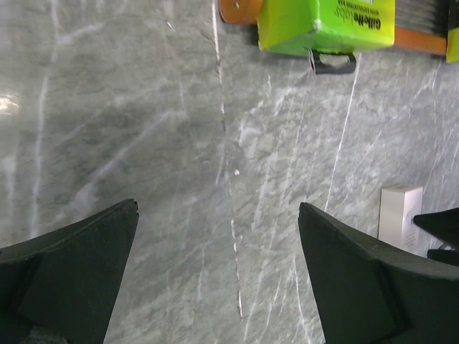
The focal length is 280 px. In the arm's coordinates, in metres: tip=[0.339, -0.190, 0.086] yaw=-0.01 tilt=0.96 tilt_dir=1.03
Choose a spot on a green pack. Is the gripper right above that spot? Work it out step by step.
Green pack: at (326, 24)
Where the gripper would land: (162, 188)
Error right in the picture ~ 0.074 m
Error up in the picture ~ 0.109 m
Picture right, in the arm's axes = (cos(yaw), sin(yaw)) = (cos(-0.01), sin(-0.01)) = (1.000, -0.010)
Picture up, in the arm's axes = (-sin(yaw), cos(yaw)) = (0.010, 1.000)
Move = error right * picture right + error up * picture up = 0.074 * (1.000, -0.010) + 0.109 * (0.010, 1.000) = (0.075, 0.108) m
New position = tip + move = (0.339, -0.190) + (0.075, 0.108) = (0.414, -0.082) m
Distance to move = sqrt(0.075**2 + 0.108**2) = 0.131 m
Lined up (within 0.02 m)? 0.131 >= 0.02, so no
